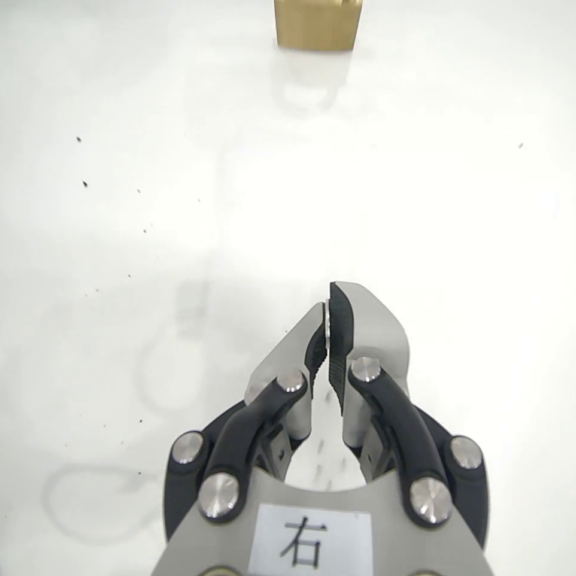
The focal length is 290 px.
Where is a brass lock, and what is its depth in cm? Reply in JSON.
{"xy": [317, 26], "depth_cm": 14.8}
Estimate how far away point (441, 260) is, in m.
0.17
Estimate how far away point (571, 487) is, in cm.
17.1
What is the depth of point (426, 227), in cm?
16.4
